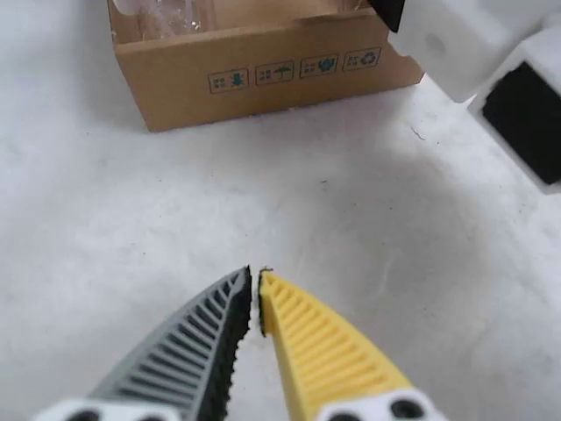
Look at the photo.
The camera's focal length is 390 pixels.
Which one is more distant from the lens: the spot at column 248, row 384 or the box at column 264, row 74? The box at column 264, row 74
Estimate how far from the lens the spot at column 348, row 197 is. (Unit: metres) ~0.198 m
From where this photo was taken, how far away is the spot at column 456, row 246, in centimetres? ~18.6 cm
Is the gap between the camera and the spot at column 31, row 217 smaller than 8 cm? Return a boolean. False
